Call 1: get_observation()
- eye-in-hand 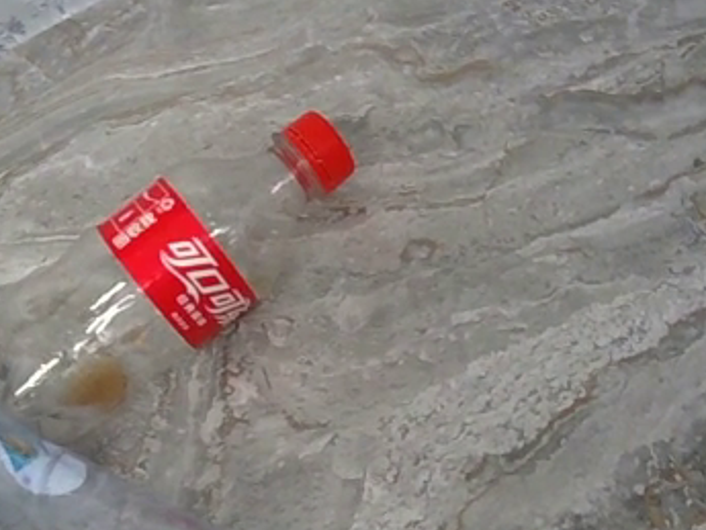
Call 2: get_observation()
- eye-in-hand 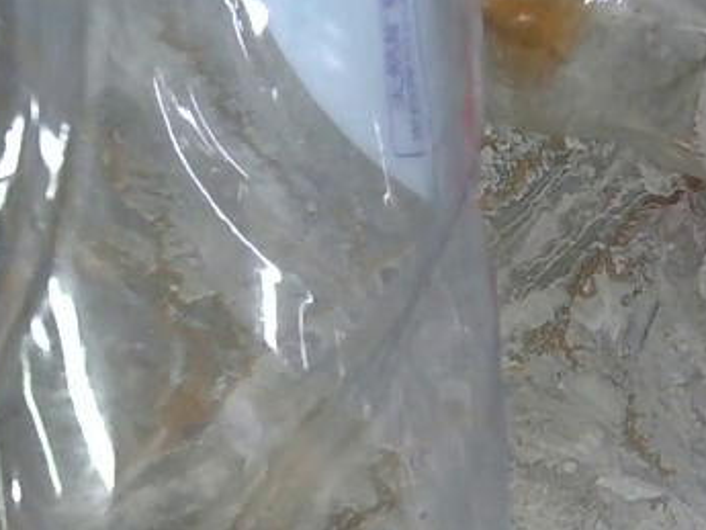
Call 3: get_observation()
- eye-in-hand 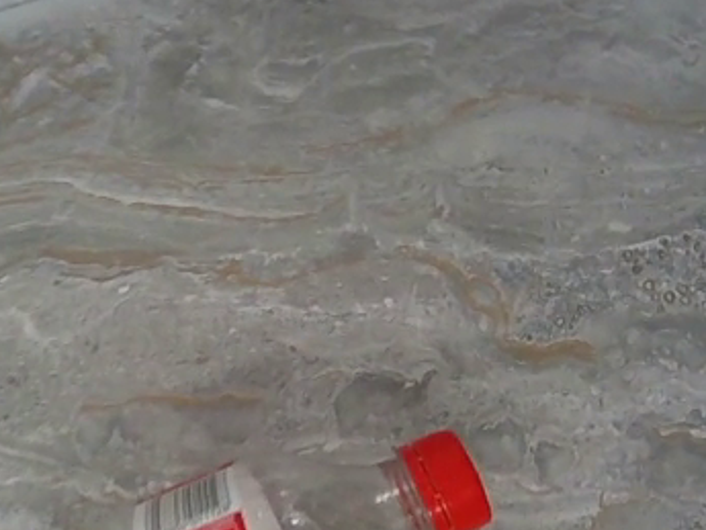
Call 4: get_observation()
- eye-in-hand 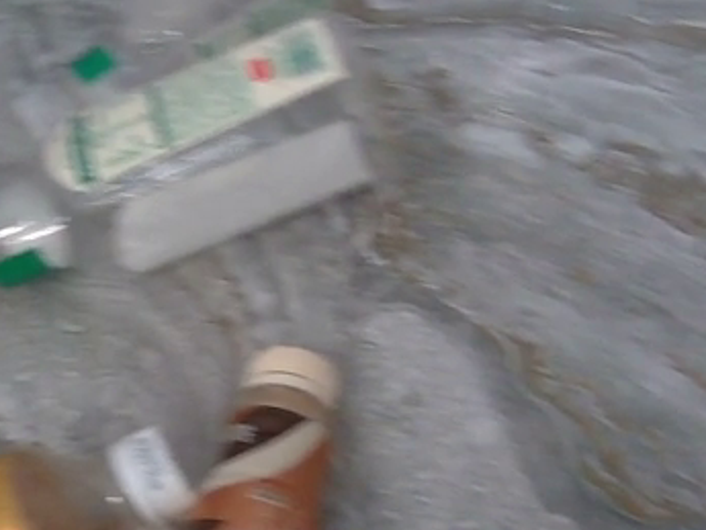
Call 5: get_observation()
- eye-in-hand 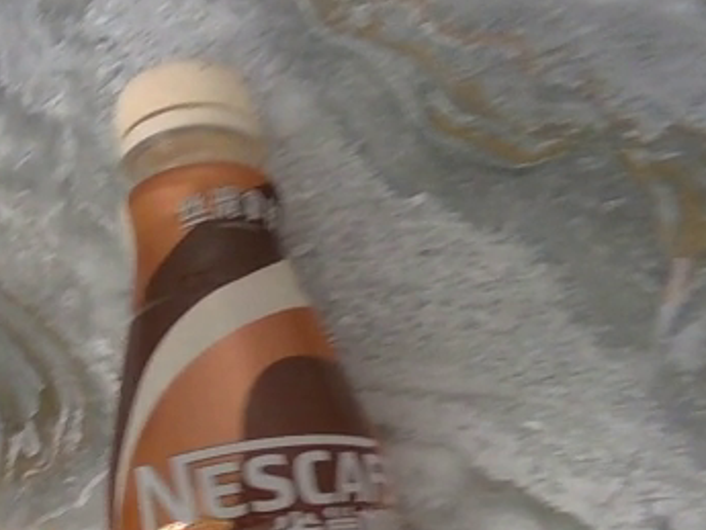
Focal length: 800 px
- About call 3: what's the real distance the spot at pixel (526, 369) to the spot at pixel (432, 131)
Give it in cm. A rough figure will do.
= 9
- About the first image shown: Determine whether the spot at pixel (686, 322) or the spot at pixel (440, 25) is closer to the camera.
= spot at pixel (686, 322)
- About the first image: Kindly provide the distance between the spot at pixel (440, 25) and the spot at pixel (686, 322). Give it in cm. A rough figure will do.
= 18
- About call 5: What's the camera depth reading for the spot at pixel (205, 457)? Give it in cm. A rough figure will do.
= 13
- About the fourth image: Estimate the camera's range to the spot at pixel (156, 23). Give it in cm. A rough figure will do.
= 41
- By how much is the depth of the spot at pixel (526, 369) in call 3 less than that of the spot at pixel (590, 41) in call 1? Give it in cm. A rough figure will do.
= 8
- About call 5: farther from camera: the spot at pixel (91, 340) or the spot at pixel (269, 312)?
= spot at pixel (91, 340)
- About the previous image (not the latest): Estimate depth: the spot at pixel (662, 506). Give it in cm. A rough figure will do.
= 26
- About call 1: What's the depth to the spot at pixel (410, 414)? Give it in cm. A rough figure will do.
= 28
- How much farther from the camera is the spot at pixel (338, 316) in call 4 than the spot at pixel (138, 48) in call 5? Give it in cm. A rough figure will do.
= 11
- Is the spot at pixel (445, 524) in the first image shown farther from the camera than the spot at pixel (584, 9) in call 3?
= No
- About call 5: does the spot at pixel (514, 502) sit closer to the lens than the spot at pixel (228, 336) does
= No
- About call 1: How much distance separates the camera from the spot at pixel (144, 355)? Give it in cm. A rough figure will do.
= 33
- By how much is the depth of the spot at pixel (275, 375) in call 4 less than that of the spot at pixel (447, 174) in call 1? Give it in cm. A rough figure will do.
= 6
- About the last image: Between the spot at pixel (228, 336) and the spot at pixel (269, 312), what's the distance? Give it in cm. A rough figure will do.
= 1
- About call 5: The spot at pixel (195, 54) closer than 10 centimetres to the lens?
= No
